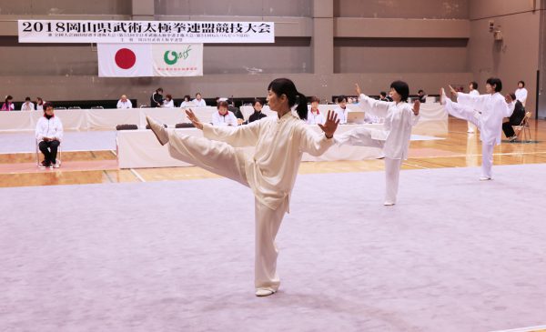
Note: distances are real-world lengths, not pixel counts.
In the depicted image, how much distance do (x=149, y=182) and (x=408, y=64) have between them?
817 inches

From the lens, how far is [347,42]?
92.0 feet

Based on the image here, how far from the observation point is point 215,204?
27.9 ft

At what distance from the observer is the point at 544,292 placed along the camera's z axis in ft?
15.2

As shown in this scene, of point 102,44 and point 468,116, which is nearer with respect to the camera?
point 468,116

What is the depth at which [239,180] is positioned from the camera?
15.5 ft

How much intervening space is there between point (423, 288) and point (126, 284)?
2.31m

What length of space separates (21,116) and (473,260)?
18.6 m

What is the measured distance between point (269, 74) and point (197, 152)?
22829 mm

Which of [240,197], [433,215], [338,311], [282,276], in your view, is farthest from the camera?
[240,197]

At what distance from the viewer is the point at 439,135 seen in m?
18.9

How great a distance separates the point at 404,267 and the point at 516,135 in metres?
13.3

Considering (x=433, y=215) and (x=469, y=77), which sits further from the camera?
(x=469, y=77)

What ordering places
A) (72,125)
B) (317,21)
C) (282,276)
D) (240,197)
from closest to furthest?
(282,276)
(240,197)
(72,125)
(317,21)

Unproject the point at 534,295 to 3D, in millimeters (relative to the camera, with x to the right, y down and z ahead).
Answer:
(1914, 945, 4574)

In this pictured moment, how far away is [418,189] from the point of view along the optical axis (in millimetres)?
9516

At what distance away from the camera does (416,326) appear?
396 cm

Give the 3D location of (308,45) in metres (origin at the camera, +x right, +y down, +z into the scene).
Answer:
(1.58, -5.28, 27.50)

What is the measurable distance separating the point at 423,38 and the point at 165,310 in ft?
87.8

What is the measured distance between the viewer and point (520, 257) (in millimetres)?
5621

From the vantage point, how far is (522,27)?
26.2 m

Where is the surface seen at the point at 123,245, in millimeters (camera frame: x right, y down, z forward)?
(-1500, 793, 6266)

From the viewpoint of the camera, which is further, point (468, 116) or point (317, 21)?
point (317, 21)
